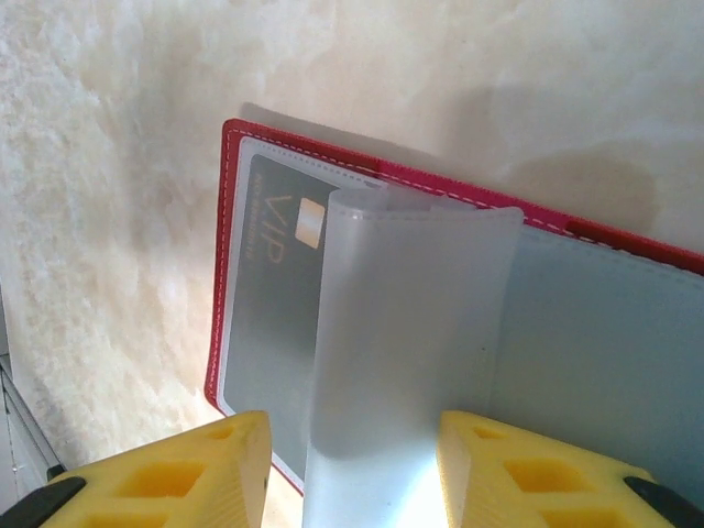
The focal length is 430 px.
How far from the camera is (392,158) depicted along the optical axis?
101 millimetres

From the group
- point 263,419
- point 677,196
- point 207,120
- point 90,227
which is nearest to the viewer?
point 677,196

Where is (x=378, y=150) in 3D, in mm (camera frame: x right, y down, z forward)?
(6, -28, 103)

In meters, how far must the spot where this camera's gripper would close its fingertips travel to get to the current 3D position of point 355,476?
0.009

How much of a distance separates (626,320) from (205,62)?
0.144 meters

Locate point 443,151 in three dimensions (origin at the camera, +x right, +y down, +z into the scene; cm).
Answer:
(2.0, -2.5, 9.2)

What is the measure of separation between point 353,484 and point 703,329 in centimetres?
7.1

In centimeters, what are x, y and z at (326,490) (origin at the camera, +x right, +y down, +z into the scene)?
(-0.6, 4.9, 9.6)

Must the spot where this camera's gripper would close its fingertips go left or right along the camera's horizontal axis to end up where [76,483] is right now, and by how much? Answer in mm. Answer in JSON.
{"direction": "left", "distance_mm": 41}

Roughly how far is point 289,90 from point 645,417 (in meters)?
0.112

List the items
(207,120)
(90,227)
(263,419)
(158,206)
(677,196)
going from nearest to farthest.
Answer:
(677,196)
(263,419)
(207,120)
(158,206)
(90,227)

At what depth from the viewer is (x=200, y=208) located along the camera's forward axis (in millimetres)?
161

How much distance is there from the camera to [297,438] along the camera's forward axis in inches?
5.00

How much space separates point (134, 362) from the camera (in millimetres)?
228

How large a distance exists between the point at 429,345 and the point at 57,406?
393 mm

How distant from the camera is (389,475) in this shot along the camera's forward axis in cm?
9.1

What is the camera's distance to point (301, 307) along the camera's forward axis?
0.117 meters

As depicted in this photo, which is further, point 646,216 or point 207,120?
point 207,120

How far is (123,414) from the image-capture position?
25.2 cm

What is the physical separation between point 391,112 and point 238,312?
81 mm

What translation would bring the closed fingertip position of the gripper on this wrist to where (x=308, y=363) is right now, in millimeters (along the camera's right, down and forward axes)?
(-13, -9, 25)

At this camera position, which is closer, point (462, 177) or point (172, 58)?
point (462, 177)

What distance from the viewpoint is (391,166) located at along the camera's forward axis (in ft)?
0.330

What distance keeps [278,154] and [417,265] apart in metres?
0.062

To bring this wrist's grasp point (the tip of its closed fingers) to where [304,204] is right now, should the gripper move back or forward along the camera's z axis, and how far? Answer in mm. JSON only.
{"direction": "forward", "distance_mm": 19}

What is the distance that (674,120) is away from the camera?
6.6cm

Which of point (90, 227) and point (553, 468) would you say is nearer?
point (553, 468)
